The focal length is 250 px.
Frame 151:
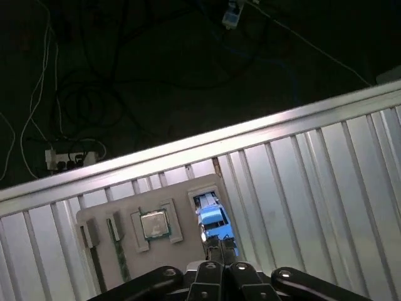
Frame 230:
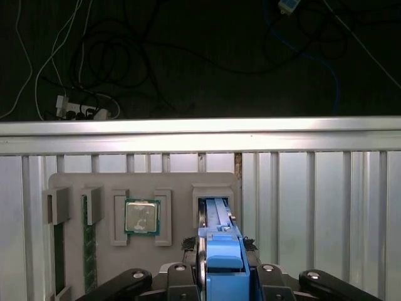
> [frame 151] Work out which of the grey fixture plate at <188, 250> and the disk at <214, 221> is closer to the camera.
From the camera's viewpoint, the closer of the grey fixture plate at <188, 250> and the disk at <214, 221> is the disk.
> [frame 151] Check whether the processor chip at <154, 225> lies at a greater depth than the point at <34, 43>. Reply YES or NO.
NO
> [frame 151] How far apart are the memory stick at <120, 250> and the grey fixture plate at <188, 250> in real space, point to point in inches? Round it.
Measured point to point, the memory stick at <120, 250> and the grey fixture plate at <188, 250> are 4 inches apart.
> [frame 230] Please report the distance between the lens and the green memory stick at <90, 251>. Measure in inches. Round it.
Seen from the camera, the green memory stick at <90, 251> lies at a depth of 10 inches.
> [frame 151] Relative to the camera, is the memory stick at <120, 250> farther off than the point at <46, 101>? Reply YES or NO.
NO
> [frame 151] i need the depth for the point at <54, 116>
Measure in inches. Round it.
The distance from the camera to the point at <54, 116> comes out to 46 inches.
